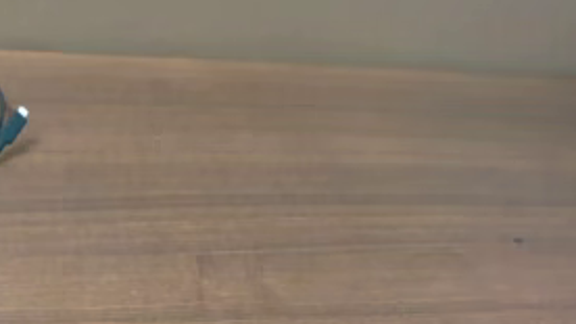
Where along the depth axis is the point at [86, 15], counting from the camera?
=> 23.2in
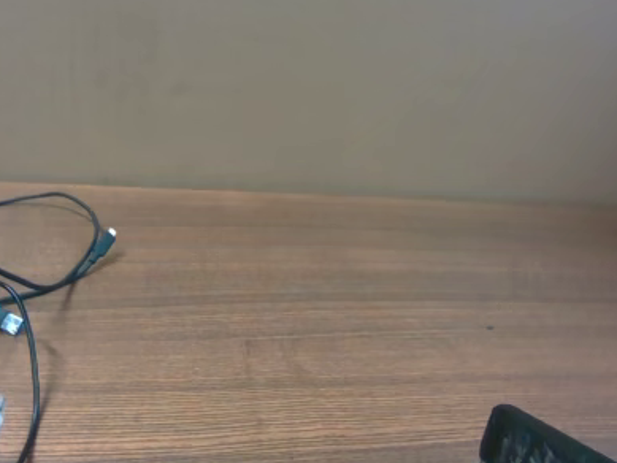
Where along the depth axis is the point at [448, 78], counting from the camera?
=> 25.3in
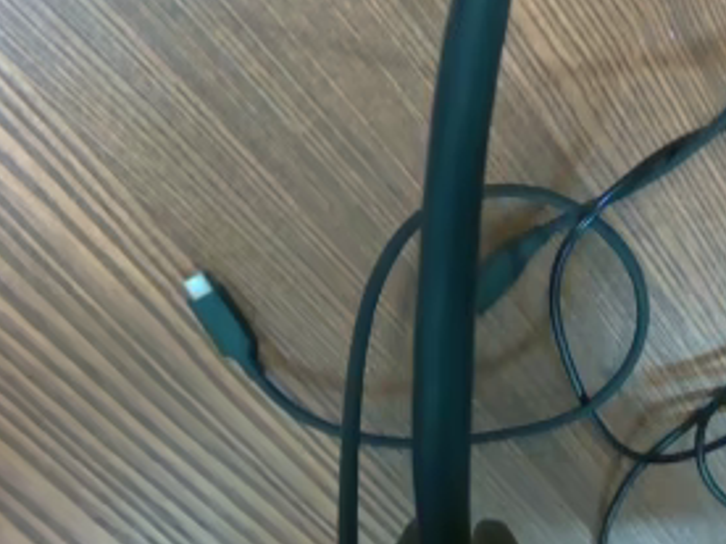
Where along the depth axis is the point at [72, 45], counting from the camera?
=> 10.2in
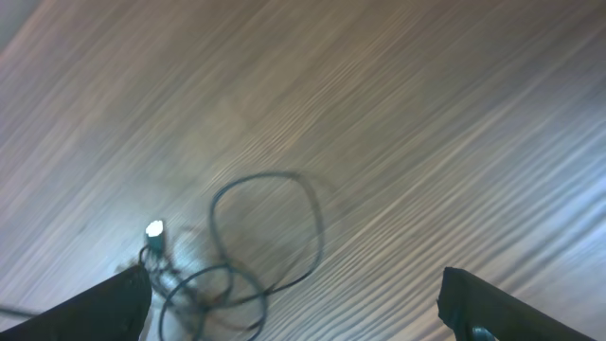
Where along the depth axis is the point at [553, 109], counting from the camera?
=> 11.6in
